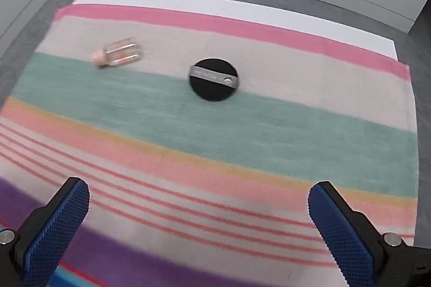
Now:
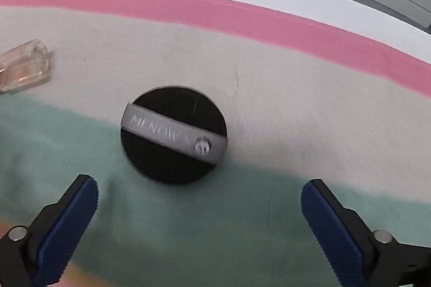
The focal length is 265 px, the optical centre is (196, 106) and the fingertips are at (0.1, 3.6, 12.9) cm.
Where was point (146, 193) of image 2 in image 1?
[202, 106]
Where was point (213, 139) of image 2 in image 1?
[233, 78]
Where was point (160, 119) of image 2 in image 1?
[208, 71]
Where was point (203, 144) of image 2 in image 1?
[228, 79]
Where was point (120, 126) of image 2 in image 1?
[188, 75]
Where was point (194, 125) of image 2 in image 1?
[223, 73]
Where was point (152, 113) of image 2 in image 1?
[204, 69]
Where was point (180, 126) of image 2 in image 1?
[217, 73]
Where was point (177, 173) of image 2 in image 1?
[216, 96]
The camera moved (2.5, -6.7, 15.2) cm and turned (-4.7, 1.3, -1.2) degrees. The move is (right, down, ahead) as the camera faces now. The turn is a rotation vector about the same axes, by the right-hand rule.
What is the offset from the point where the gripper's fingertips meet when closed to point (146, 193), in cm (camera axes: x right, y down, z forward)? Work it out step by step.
Match in image 1: (202, 106)
Lens distortion: small
Without the rotation = (202, 106) rotated by (4.7, -1.3, 1.2) degrees = (196, 84)
Parallax in y = 84 - 193 = -109 px
Pixels from centre = 84 - 106 = -22 px
Depth = (focal length × move down - pixels from centre × move ahead) / parallax = (265 × (-6.7) - (-22) × 15.2) / (-109) = (-1775.5 - (-334.4)) / (-109) = -1441.1 / (-109) = 13.2 cm
Right of the camera ≈ -2.6 cm
Down from the camera ≈ 4.6 cm
From the fingertips = (right, down, depth) - fingertips = (-2.6, 4.6, 13.2) - (0.1, 3.6, 12.9) = (-2.7, 1.0, 0.3) cm
Would closing now pinch that exact spot? maybe
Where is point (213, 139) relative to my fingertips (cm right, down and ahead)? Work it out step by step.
Match in image 1: (233, 78)
Lens distortion: small
Without the rotation = (233, 78) rotated by (4.7, -1.3, 1.2) degrees = (228, 57)
Parallax in y = 57 - 139 = -82 px
Pixels from centre = 57 - 106 = -49 px
Depth = (focal length × move down - pixels from centre × move ahead) / parallax = (265 × (-6.7) - (-49) × 15.2) / (-82) = (-1775.5 - (-744.8)) / (-82) = -1030.7 / (-82) = 12.6 cm
Right of the camera = (x - centre x) × depth / focal length = (213 - 196) × 12.6 / 265 = 0.8 cm
Down from the camera = (y - centre y) × depth / focal length = (139 - 106) × 12.6 / 265 = 1.6 cm
From the fingertips = (right, down, depth) - fingertips = (0.8, 1.6, 12.6) - (0.1, 3.6, 12.9) = (0.7, -2.0, -0.3) cm
Would closing now pinch that exact spot? no
